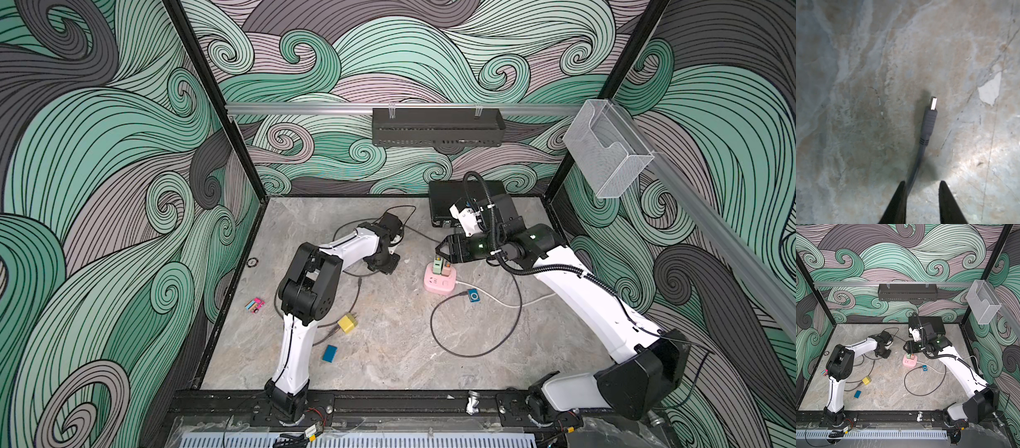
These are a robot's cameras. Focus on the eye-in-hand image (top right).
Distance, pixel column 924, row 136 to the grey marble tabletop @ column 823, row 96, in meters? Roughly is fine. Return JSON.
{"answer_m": 0.08}
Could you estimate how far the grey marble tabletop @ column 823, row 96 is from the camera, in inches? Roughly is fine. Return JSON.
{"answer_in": 4}
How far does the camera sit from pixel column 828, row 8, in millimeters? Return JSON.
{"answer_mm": 89}
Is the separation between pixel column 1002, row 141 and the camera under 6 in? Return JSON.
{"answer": true}
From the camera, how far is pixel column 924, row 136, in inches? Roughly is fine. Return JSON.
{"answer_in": 4}
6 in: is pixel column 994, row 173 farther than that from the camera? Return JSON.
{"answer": false}
